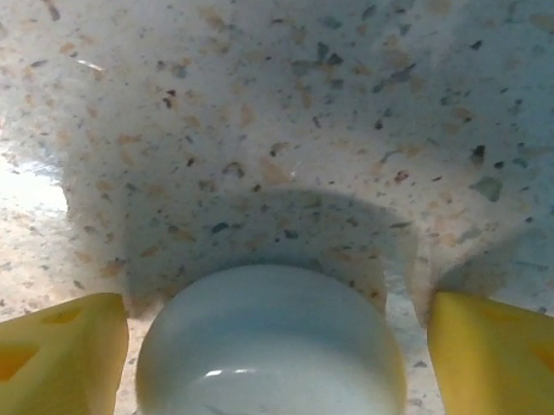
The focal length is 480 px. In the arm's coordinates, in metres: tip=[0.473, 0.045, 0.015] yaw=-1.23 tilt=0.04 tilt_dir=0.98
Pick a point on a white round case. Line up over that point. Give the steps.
White round case: at (270, 353)
Where the gripper would land: (276, 315)
Gap right in the image ≈ 0.000 m
Gap up in the image ≈ 0.009 m, ignoring height (the point only appears below the landing spot because of the viewpoint)
Image right, in the arm's axes = (cos(yaw), sin(yaw)) = (cos(-1.23), sin(-1.23)) = (0.334, -0.942)
Image up, in the arm's axes = (-sin(yaw), cos(yaw)) = (0.942, 0.334)
Move = gap right × image right + gap up × image up = 0.000 × (0.334, -0.942) + 0.009 × (0.942, 0.334) = (0.008, 0.003) m
Goal = tip + move = (0.473, 0.045) + (0.008, 0.003) = (0.481, 0.048) m
Length of the move = √(0.008² + 0.003²) = 0.009 m
Lined up already (within 0.02 m)? 0.009 < 0.02, so yes
